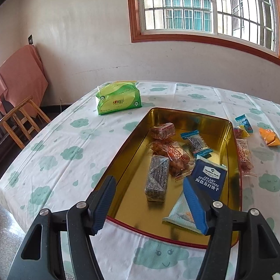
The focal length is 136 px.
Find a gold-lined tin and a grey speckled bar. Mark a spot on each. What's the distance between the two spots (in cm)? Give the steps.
Gold-lined tin: at (129, 139), depth ≈ 22.0 cm
Grey speckled bar: at (157, 179), depth ≈ 17.2 cm
Difference in the image plane ≈ 6.9 cm
Depth difference = 22.0 - 17.2 = 4.8 cm
Total distance = √(difference in the image plane² + depth difference²) = √(6.9² + 4.8²) = 8.4 cm
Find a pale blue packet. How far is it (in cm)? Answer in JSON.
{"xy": [179, 214], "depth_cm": 15.0}
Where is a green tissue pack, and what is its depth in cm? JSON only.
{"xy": [119, 99], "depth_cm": 36.9}
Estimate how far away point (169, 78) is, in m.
1.163
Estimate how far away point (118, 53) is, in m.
1.121
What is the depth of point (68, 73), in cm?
139.0
